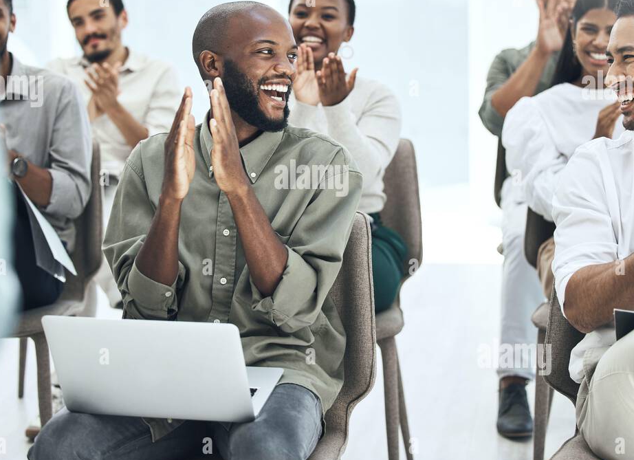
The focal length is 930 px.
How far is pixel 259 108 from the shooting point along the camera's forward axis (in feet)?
5.75

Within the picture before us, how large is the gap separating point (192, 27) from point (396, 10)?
1.30m

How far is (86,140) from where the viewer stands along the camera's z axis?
2.56 m

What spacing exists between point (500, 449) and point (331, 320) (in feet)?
3.75

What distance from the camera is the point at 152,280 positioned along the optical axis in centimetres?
159

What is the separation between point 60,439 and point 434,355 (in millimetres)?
2269

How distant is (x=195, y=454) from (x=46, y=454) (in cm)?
24

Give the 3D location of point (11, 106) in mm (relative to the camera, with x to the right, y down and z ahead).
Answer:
(-845, -340, 2570)

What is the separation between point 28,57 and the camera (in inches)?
230

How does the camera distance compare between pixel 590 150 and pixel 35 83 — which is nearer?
pixel 590 150

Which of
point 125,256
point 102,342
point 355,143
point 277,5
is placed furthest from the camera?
point 277,5

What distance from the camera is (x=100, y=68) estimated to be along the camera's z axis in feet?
11.0

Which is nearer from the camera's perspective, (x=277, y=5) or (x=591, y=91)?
(x=591, y=91)

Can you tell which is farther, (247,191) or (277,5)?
(277,5)

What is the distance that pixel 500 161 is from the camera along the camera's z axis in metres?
2.97

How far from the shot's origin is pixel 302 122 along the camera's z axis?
246 centimetres

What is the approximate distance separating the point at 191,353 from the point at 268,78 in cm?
62

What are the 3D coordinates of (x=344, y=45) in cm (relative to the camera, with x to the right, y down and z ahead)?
(10, -67, 337)

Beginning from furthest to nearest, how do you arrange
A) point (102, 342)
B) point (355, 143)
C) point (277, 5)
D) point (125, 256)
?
1. point (277, 5)
2. point (355, 143)
3. point (125, 256)
4. point (102, 342)

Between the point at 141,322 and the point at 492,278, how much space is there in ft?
12.4

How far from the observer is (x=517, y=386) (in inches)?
112

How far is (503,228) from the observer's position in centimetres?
294

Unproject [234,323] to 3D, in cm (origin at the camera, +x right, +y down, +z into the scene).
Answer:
(-15, 17, 166)
